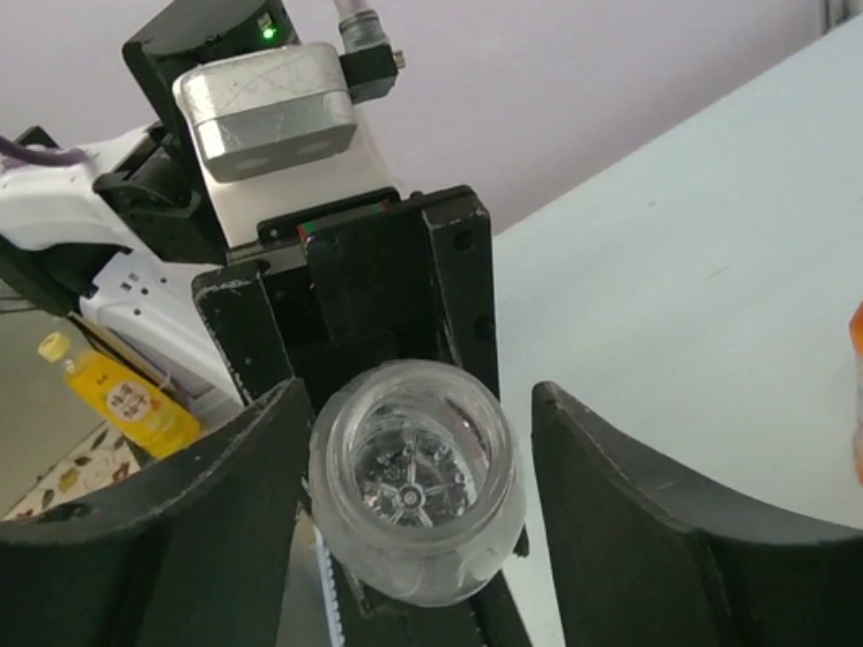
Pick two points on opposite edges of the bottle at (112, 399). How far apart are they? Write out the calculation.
Physical size ≈ 5.9 cm
Endpoints: (100, 414), (133, 373)
Size in the image = √((133 − 100)² + (414 − 373)²) = 53 px
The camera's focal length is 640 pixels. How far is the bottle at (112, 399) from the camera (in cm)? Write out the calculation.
Depth = focal length × physical size / size in the image = 640 × 5.9 / 53 = 71.2 cm
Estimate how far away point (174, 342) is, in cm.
51.9
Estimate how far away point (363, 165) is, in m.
0.208
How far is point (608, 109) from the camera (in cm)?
82.0
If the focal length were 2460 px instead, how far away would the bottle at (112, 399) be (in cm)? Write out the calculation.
Depth = focal length × physical size / size in the image = 2460 × 5.9 / 53 = 273.8 cm
